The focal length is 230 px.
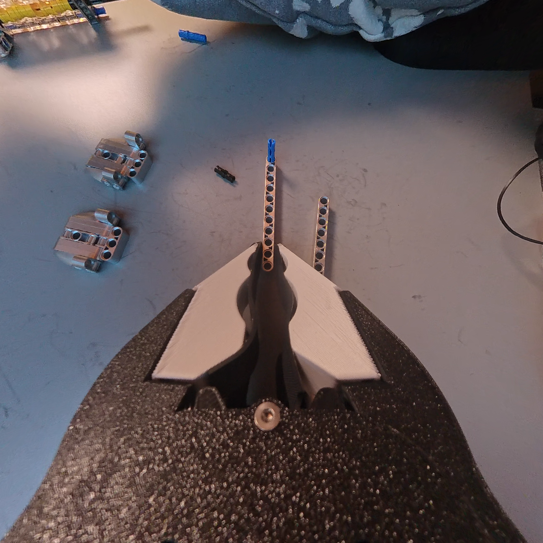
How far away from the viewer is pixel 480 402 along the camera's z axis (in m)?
0.134

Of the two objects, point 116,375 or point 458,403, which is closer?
point 116,375

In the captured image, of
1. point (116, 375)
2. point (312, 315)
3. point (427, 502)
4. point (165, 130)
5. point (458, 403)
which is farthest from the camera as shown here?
point (165, 130)

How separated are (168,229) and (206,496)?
14.8 cm

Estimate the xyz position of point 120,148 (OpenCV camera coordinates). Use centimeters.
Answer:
(-10.8, -8.9, 16.4)

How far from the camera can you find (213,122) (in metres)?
0.181

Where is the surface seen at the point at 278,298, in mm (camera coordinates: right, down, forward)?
(5, 17, 147)

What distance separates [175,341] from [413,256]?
0.513 feet

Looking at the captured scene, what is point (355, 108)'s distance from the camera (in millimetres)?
188

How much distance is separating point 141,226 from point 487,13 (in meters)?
0.329

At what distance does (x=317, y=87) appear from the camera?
19.3 centimetres

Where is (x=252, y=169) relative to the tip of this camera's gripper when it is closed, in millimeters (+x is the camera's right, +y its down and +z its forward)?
(-15, -62, 19)

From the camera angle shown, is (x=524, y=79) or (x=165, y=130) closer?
(x=165, y=130)

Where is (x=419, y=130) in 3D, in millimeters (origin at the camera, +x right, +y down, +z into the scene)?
(120, -114, 184)

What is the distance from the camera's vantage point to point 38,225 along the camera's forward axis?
0.155 m

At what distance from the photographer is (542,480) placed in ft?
0.408

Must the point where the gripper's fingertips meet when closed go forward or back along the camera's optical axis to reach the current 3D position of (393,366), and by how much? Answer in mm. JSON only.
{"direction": "back", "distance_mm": 86}

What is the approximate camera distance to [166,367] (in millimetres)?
66

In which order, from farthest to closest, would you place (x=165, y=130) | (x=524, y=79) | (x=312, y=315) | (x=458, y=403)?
(x=524, y=79)
(x=165, y=130)
(x=458, y=403)
(x=312, y=315)

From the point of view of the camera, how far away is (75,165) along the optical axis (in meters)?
0.168

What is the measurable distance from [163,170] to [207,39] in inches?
5.48

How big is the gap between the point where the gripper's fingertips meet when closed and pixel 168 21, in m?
0.240

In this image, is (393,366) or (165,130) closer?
(393,366)

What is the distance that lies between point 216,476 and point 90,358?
0.134m

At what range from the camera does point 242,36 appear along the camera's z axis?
0.206m

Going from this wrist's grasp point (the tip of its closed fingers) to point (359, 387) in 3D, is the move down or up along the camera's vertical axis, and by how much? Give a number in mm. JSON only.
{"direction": "down", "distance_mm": 46}

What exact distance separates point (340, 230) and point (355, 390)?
0.119 metres
